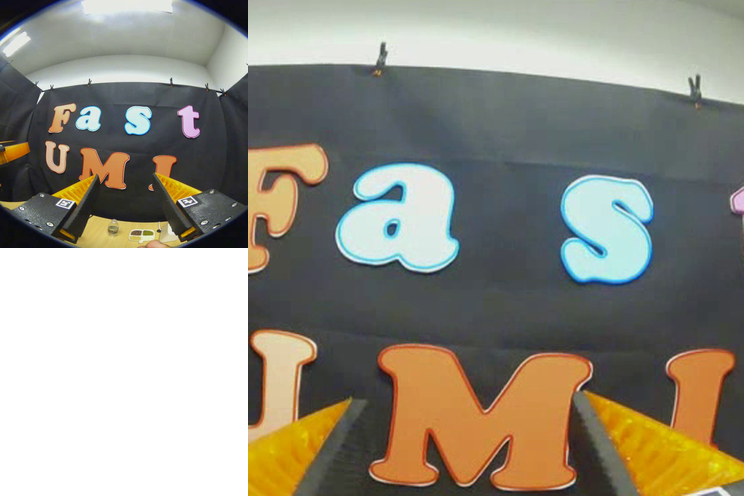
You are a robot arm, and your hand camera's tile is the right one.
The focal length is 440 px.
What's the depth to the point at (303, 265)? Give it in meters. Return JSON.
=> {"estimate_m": 0.666}
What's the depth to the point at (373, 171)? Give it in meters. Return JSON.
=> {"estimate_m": 0.716}
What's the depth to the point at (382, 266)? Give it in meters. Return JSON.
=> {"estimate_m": 0.669}
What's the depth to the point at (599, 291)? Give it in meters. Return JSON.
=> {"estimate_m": 0.623}
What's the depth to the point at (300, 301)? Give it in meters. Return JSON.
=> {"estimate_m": 0.649}
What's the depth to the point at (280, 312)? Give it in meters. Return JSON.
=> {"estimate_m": 0.644}
